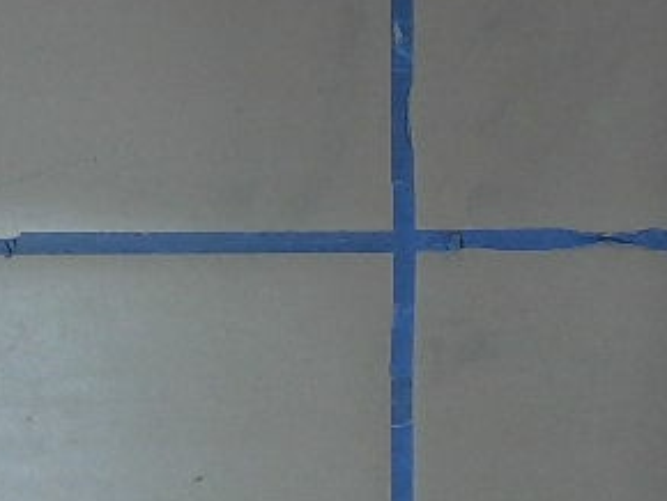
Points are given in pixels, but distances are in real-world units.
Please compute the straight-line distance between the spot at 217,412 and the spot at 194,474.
31 millimetres
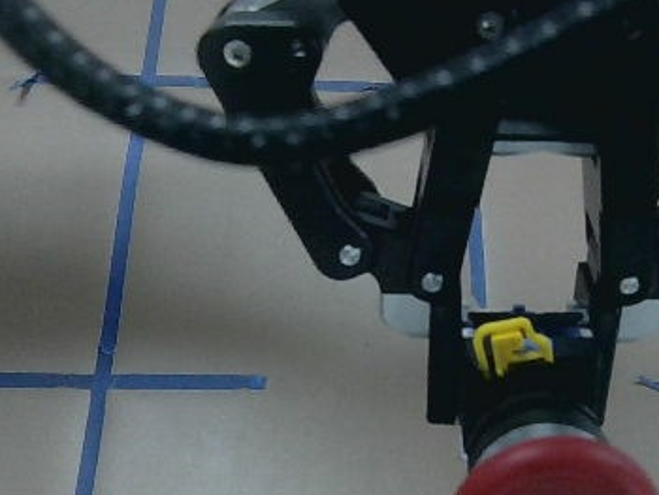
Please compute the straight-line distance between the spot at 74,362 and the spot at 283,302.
135 millimetres
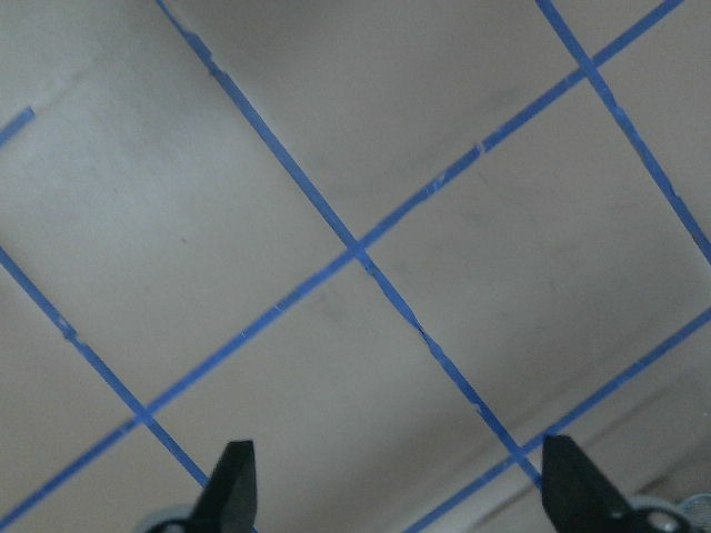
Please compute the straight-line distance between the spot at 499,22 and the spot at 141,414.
447 millimetres
